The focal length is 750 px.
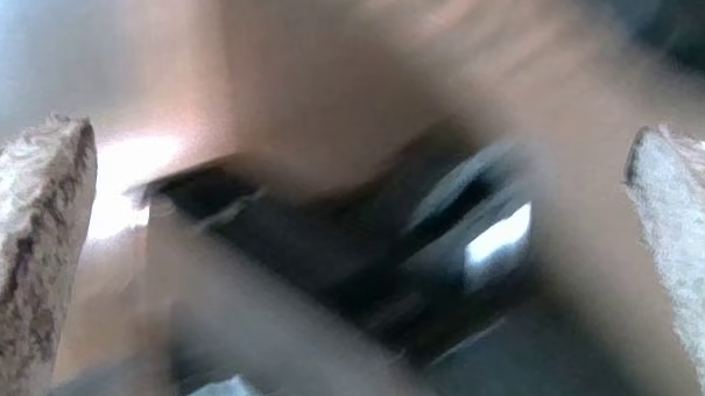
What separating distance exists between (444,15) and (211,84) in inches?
13.89

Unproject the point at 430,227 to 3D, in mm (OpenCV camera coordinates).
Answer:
(50, 19, 496)

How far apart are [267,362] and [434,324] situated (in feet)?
0.354

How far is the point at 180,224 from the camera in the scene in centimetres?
45.7

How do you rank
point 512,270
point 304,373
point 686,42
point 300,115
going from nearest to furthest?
point 686,42
point 304,373
point 512,270
point 300,115

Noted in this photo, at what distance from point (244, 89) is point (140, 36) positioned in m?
0.188

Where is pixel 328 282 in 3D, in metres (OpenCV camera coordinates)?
(-0.014, 0.046, 0.406)

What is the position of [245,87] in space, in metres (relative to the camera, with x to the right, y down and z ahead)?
(-0.115, -0.117, 0.794)

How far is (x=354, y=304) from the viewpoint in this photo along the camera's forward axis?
39.5 centimetres

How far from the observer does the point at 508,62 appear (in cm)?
54.1

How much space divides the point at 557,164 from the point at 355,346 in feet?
0.797

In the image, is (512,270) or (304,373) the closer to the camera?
(304,373)

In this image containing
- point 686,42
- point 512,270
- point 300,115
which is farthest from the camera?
point 300,115

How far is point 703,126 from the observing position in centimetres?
46.3

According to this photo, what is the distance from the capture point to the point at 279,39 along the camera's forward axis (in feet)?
2.353

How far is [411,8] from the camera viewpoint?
0.585 metres

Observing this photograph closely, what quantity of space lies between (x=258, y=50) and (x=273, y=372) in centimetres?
40.7

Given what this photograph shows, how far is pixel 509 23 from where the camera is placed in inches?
20.73

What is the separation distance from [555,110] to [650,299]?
0.493 ft

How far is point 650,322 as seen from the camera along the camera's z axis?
54.8 centimetres

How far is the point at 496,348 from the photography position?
383 millimetres

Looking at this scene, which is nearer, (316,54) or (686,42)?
(686,42)

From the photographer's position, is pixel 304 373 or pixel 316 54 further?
pixel 316 54
